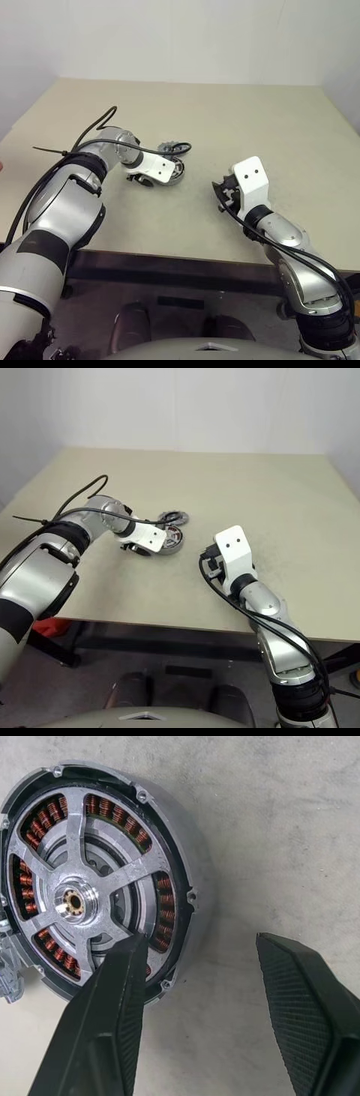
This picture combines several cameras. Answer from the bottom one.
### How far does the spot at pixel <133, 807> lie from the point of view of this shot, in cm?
about 9 cm

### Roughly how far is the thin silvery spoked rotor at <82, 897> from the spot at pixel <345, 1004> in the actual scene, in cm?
about 8 cm

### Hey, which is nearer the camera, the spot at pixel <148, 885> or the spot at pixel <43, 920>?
the spot at pixel <148, 885>

